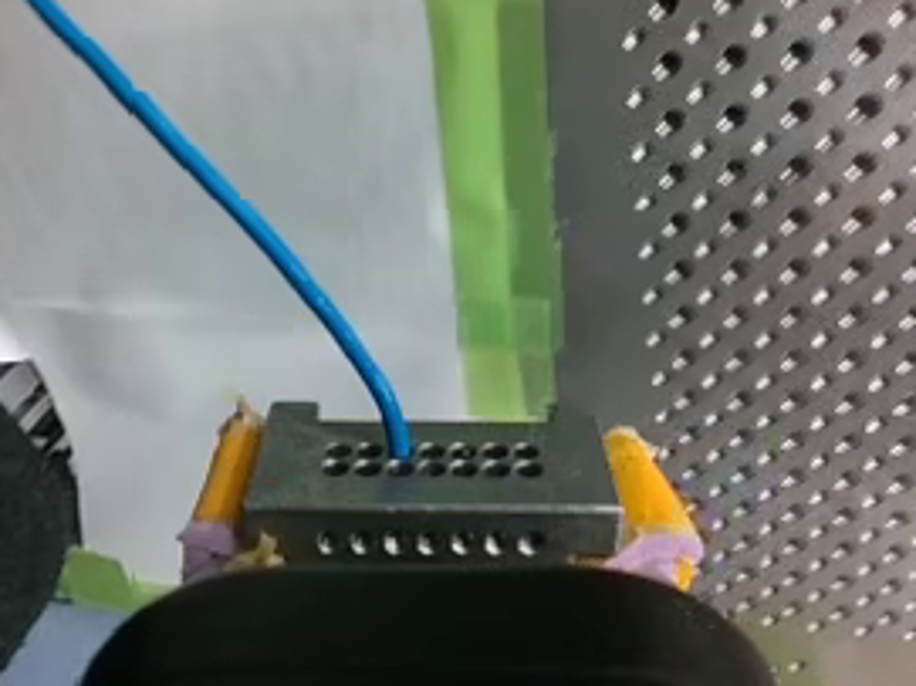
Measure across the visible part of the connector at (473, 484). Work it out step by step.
Physical size ≈ 4.1 cm
Opposite edges: (251, 484), (613, 484)
Size in pixels = 613 − 251 = 362 px
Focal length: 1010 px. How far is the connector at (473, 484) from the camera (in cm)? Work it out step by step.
Distance = focal length × physical size ÷ size in pixels = 1010 × 4.1 ÷ 362 = 11.4 cm
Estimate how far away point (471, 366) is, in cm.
44.0
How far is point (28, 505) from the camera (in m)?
0.575
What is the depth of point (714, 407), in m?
0.414
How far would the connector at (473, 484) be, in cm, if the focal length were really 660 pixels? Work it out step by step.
Distance = focal length × physical size ÷ size in pixels = 660 × 4.1 ÷ 362 = 7.5 cm
